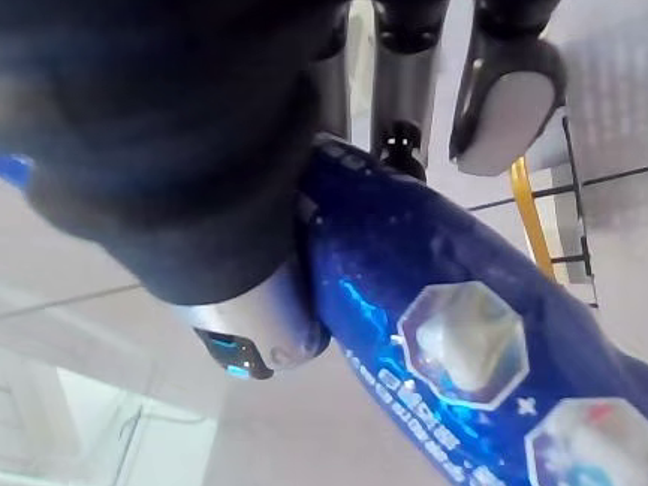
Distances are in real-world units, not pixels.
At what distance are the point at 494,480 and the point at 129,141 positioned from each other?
8.1 cm

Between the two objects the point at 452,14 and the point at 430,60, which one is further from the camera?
the point at 452,14

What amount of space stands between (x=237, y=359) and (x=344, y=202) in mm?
45

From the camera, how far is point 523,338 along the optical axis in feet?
0.251

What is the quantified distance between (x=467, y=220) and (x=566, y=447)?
45 millimetres

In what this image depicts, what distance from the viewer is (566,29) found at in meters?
0.350

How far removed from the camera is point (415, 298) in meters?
0.084

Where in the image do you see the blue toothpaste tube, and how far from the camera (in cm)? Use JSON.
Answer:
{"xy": [512, 403], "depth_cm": 7.4}

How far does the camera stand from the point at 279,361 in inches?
4.24

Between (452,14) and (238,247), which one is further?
(452,14)

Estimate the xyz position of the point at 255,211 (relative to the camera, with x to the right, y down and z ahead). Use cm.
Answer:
(-1.2, -0.6, 8.3)

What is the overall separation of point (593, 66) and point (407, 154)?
1.091 ft

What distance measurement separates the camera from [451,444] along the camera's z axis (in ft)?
0.269

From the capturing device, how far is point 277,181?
0.082m

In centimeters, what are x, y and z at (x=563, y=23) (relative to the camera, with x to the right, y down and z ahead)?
(18.3, -16.8, 34.7)

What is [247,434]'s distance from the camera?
3.454 ft

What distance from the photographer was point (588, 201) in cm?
50.9

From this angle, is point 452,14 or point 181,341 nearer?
point 452,14
